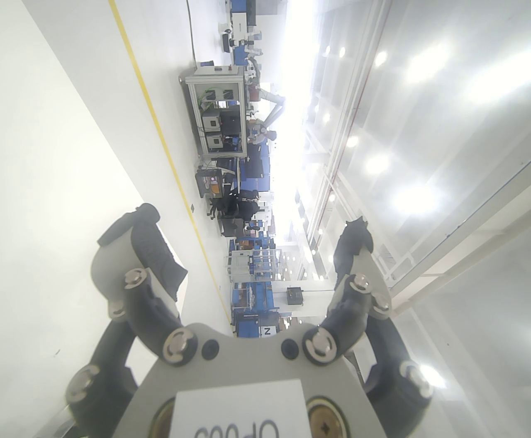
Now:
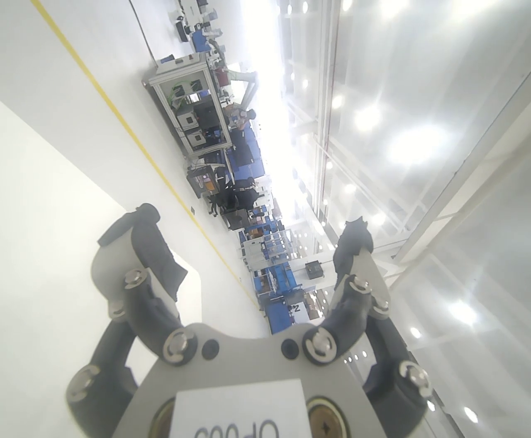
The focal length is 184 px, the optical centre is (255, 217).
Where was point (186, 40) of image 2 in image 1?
[228, 50]
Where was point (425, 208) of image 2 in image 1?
[413, 262]
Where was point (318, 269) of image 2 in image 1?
[299, 296]
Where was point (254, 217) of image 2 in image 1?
[248, 229]
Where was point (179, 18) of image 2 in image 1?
[227, 31]
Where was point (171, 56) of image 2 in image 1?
[211, 62]
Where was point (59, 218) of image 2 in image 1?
[86, 193]
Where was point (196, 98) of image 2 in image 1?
[223, 105]
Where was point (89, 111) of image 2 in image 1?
[123, 92]
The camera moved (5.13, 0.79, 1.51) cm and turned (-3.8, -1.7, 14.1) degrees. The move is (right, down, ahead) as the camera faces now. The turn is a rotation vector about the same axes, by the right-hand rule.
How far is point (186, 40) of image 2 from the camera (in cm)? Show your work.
Same point in image 1: (228, 50)
Lens distortion: small
Without the rotation = (228, 50) rotated by (3.8, 1.7, -14.1) degrees = (188, 40)
Disparity in x = 188 − 186 = 2 px, too small to triangulate
Depth ≈ 442.2 cm
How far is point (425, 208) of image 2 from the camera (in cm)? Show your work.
Same point in image 1: (413, 262)
Lens distortion: small
Without the rotation = (413, 262) rotated by (3.8, 1.7, -14.1) degrees = (426, 209)
Disparity in x = 426 − 425 = 1 px, too small to triangulate
Depth ≈ 454.5 cm
